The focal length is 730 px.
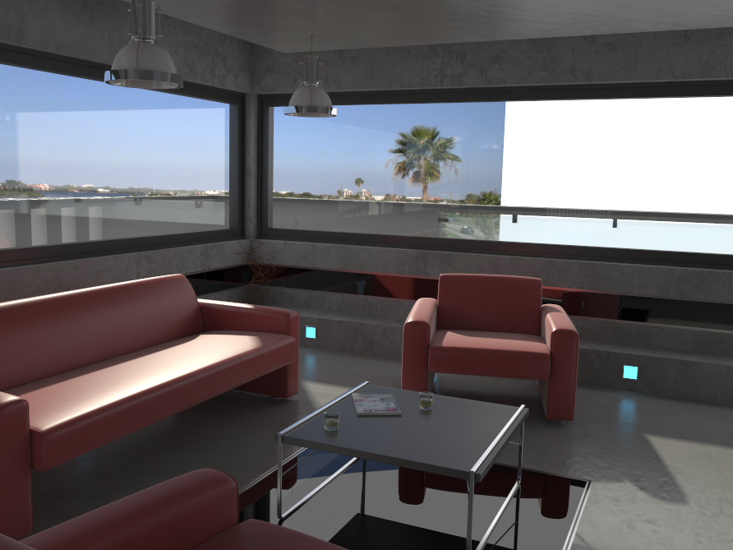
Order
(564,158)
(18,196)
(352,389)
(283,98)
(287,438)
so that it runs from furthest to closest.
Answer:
(283,98) > (564,158) > (18,196) > (352,389) > (287,438)

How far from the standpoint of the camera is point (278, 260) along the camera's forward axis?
7483 mm

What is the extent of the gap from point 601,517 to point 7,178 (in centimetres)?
431

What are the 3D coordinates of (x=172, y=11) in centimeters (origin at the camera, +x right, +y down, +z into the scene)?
(-123, -166, 456)

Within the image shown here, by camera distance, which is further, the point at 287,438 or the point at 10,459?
the point at 287,438

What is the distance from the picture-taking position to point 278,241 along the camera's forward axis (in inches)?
294

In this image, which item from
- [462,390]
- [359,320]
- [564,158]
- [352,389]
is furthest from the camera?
[359,320]

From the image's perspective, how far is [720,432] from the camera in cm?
494

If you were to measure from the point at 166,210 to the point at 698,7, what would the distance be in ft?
14.7

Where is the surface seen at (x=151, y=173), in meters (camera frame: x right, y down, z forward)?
(-1.88, -0.89, 6.33)

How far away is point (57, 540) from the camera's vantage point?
6.18 ft

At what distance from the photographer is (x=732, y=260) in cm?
593

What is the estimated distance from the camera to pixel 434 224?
696 centimetres

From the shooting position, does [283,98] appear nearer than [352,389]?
No

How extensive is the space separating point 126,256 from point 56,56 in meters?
1.61

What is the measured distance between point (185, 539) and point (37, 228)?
376 cm

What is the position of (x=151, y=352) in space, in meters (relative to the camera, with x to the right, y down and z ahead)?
(-1.37, 0.49, 4.60)

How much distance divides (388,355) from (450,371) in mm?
1776

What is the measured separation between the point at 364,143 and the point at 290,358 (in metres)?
2.85

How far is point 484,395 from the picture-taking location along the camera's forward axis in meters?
5.62

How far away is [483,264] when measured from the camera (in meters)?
6.62

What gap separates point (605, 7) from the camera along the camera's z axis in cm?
424
